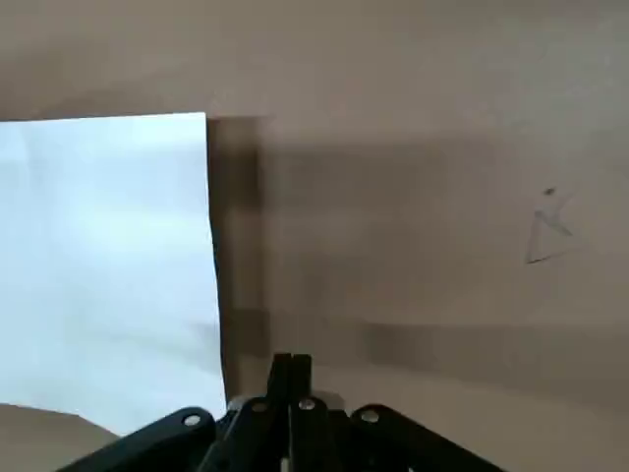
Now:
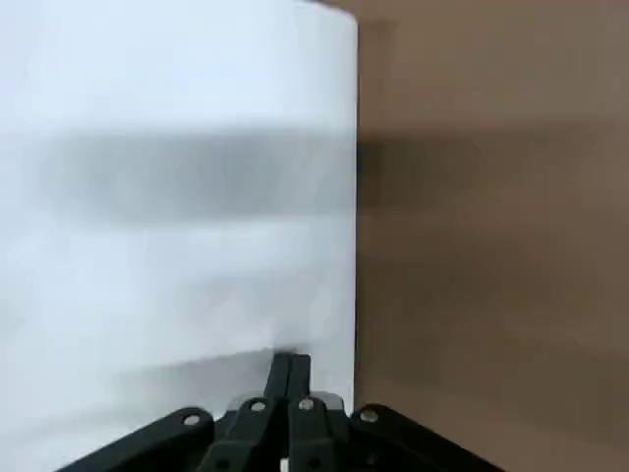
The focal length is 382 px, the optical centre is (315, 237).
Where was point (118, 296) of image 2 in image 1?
out of view
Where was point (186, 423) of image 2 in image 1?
on the gripper
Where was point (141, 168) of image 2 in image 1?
out of view
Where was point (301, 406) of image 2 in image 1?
on the gripper
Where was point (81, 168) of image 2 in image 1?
out of view
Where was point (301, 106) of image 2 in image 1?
out of view
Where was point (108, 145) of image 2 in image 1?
out of view
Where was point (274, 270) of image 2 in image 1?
out of view
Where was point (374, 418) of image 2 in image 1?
on the gripper
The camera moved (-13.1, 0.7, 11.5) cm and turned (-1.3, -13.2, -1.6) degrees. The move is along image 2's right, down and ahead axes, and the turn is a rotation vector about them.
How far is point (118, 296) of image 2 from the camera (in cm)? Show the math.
Same point in image 1: out of view, so can't triangulate
Depth by eye: about 13.2 cm
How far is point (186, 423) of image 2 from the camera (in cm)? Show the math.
Same point in image 1: it moves with the camera, so can't triangulate
Depth by eye: about 10.0 cm
